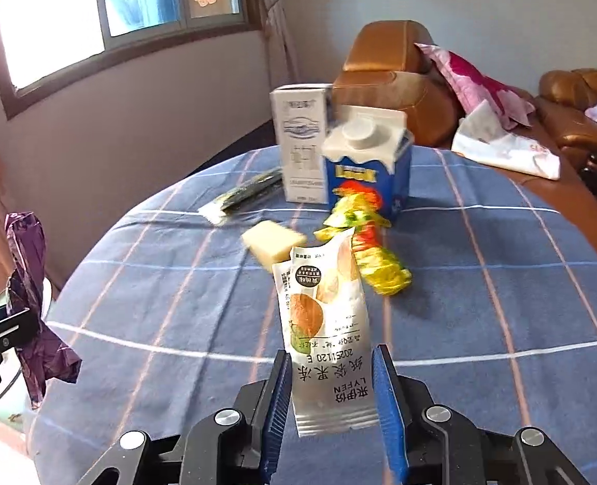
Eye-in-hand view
What distance is the surface at [221, 374] from the camera at?
[A] 20 cm
[B] 13 cm
=> [A] 20 cm
What distance separates the surface at [547, 256] from the camera?
[A] 50 cm
[B] 103 cm
[C] 24 cm
[D] 216 cm
=> [C] 24 cm
The surface at [130, 169] or the surface at [436, 418], farther from camera?
[A] the surface at [130, 169]
[B] the surface at [436, 418]
=> [A] the surface at [130, 169]
Say the depth of the surface at [184, 63].
[A] 39 cm
[B] 152 cm
[C] 77 cm
=> [B] 152 cm
I want to know how far the surface at [186, 391] is from the camera.
[A] 20 cm
[B] 10 cm
[C] 5 cm
[D] 2 cm
=> [A] 20 cm
Guess how far the surface at [310, 214] is from the lens.
[A] 13 cm
[B] 21 cm
[C] 8 cm
[D] 34 cm
=> [D] 34 cm
Find the distance between the surface at [184, 63] and the surface at [436, 418].
[A] 19 cm
[B] 89 cm
[C] 193 cm
[D] 42 cm
=> [C] 193 cm
